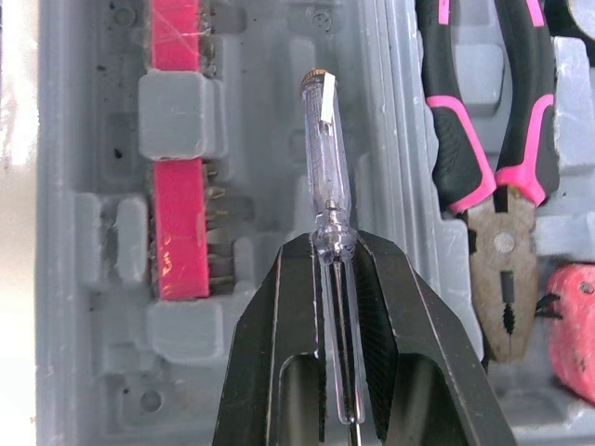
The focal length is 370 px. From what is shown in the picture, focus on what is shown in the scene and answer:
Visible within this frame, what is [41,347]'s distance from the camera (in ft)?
0.38

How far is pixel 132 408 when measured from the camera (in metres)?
0.12

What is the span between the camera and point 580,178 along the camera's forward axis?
5.59 inches

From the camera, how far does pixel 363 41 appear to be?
132mm

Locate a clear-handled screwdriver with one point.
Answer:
(325, 159)

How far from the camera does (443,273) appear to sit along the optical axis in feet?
0.42

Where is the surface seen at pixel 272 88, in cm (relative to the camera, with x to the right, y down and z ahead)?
(-0.9, -5.0, 13.5)

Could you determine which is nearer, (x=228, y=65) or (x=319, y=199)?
(x=319, y=199)

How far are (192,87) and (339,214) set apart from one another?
69mm

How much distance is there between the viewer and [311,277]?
0.07m

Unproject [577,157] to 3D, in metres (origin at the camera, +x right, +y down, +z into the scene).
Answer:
(0.110, -0.026, 0.140)

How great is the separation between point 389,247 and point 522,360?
0.303 ft

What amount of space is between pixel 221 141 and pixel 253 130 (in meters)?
0.01

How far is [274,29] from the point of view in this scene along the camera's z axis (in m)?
0.14

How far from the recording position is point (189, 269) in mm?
120

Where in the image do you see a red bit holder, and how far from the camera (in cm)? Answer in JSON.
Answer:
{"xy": [178, 205], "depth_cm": 12.2}

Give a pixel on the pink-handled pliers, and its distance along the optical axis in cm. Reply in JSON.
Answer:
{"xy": [455, 149], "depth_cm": 13.0}

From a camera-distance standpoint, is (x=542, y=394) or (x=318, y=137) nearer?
(x=318, y=137)
